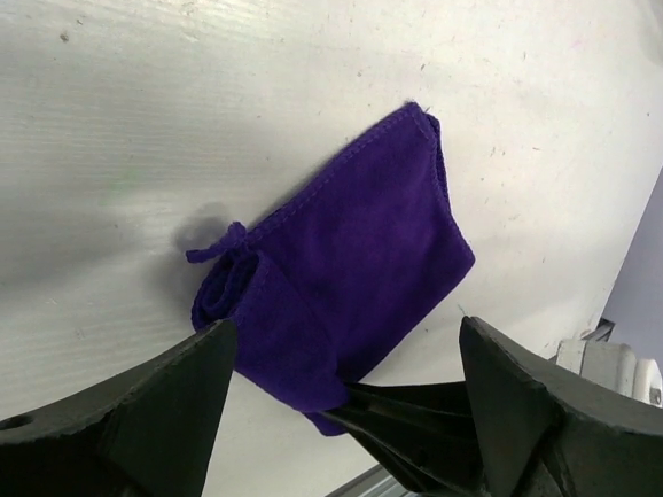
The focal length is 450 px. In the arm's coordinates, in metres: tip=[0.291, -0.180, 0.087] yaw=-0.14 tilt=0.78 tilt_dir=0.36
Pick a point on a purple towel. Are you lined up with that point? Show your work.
Purple towel: pixel (324, 287)
Where the gripper would land if lowered vertically: (243, 243)
Offset right in the picture ≈ 0.042 m
Offset up in the picture ≈ -0.042 m
Picture right, in the arm's axes = (cos(yaw), sin(yaw)) = (cos(-0.14), sin(-0.14)) = (0.990, -0.140)
Picture up, in the arm's axes = (-sin(yaw), cos(yaw)) = (0.140, 0.990)
Move = offset right × picture right + offset up × picture up = 0.042 × (0.990, -0.140) + (-0.042) × (0.140, 0.990) = (0.036, -0.047) m
Target = tip + move = (0.291, -0.180) + (0.036, -0.047) = (0.327, -0.227) m
Distance to move = √(0.036² + (-0.047)²) = 0.059 m
Lined up (within 0.02 m)? 0.059 ≥ 0.02, so no
